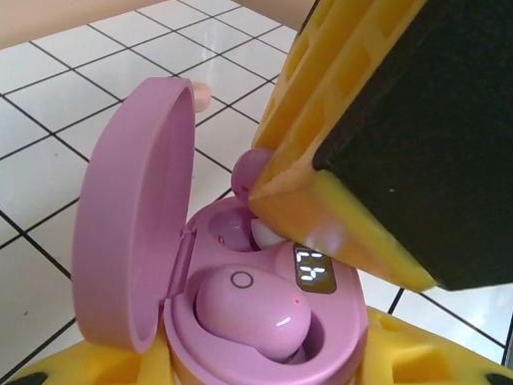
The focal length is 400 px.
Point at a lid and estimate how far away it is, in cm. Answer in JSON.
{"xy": [135, 194], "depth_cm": 5.4}
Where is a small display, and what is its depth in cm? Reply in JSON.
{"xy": [313, 267], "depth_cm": 8.5}
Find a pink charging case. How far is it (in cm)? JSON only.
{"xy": [146, 151], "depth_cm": 5.9}
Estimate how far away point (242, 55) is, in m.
0.649
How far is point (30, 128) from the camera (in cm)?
45.0
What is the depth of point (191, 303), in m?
0.075
